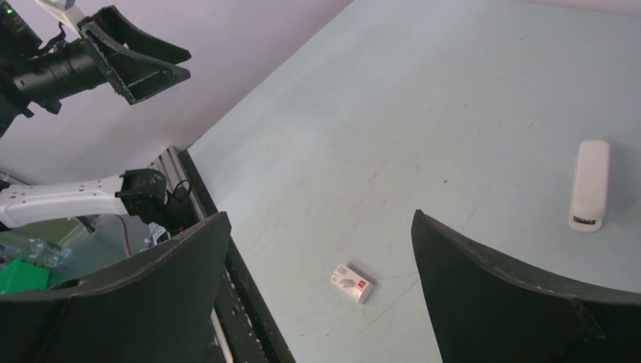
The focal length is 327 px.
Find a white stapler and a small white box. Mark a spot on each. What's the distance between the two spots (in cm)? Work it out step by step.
White stapler: pixel (590, 185), depth ≈ 34.8 cm
Small white box: pixel (353, 283), depth ≈ 43.8 cm
Offset across the image ≈ 28.1 cm
Depth offset = 43.8 - 34.8 = 9.0 cm
Distance = √(offset across the image² + depth offset²) = √(28.1² + 9.0²) = 29.5 cm
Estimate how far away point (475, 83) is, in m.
0.550
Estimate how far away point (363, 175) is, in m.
0.552
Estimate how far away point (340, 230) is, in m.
0.515
